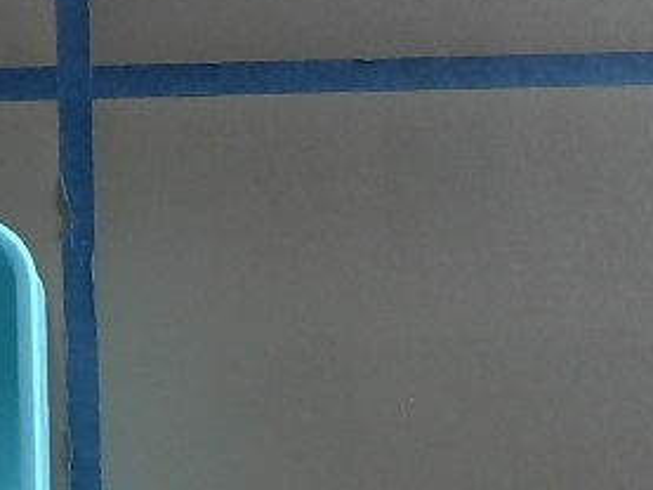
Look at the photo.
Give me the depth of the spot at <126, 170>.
0.332m.
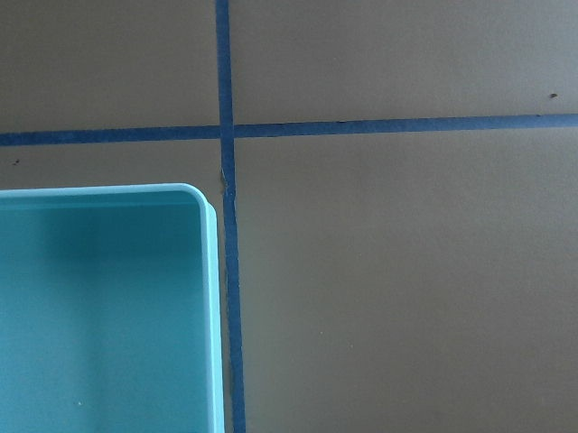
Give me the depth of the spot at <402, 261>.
0.336m.
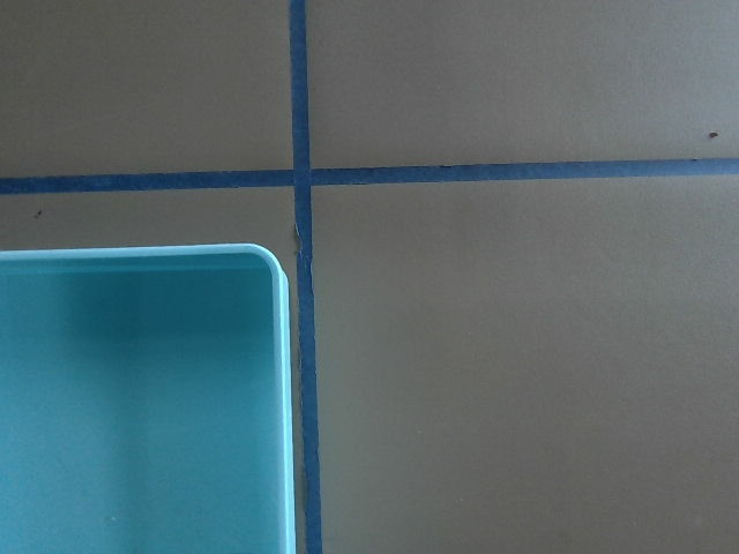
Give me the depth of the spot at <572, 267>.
0.341m.
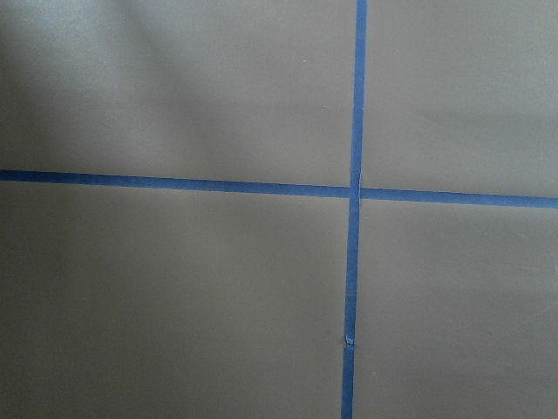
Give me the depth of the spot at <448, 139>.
0.376m.
